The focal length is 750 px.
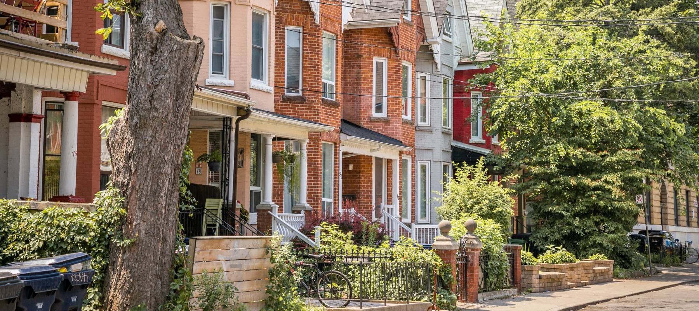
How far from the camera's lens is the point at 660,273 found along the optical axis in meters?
27.5

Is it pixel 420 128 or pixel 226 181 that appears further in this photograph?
pixel 420 128

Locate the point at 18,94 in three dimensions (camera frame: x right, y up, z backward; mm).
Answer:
(-6053, 1113, -13812)

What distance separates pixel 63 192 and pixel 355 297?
5.65 meters

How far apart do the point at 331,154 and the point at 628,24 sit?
1178 centimetres

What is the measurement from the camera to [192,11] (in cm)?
1833

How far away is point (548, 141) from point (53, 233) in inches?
721

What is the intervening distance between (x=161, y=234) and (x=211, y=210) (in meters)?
5.85

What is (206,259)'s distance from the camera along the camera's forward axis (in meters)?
10.6

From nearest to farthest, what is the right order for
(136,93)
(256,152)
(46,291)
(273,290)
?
(46,291)
(136,93)
(273,290)
(256,152)

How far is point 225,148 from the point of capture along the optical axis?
1614 centimetres

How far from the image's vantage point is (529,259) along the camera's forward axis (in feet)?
63.7

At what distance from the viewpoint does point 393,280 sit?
1422cm

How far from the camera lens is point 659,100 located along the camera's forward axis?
26.4 m

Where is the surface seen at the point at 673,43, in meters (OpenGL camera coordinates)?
(12.13, 4.17, -28.20)

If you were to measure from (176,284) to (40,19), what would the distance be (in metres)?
5.50

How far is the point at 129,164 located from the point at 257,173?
1096cm

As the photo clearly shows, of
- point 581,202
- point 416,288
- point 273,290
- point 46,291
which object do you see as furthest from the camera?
point 581,202

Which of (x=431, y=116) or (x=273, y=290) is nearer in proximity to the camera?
(x=273, y=290)

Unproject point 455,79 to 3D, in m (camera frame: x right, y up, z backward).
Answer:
(4.37, 3.14, -31.03)

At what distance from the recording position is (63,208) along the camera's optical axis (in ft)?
32.9

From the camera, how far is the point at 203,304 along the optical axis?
412 inches
